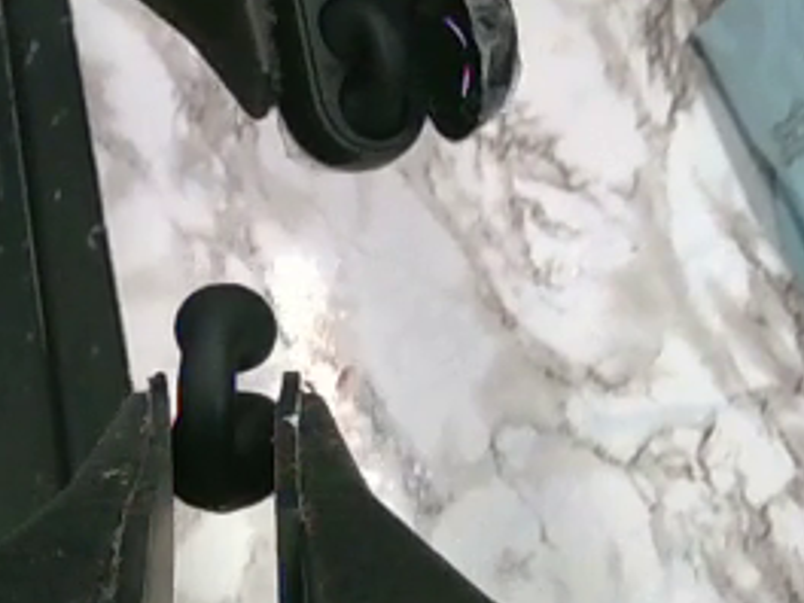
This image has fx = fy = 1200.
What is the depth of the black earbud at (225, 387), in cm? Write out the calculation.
Physical size ≈ 2.8 cm
Endpoints: (225, 284), (225, 513)
Size in pixels = 513 − 284 = 229 px
Depth = focal length × physical size ÷ size in pixels = 1200 × 2.8 ÷ 229 = 14.7 cm
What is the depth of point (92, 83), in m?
0.599
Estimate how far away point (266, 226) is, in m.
0.564
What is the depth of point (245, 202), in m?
0.570
